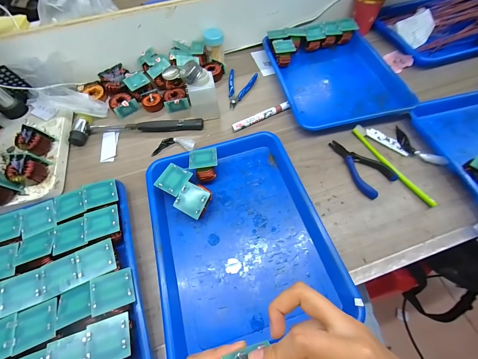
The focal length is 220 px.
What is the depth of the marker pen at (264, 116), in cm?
47.3
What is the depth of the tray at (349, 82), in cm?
51.2
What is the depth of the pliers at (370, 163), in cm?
40.8
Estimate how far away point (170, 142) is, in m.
0.434
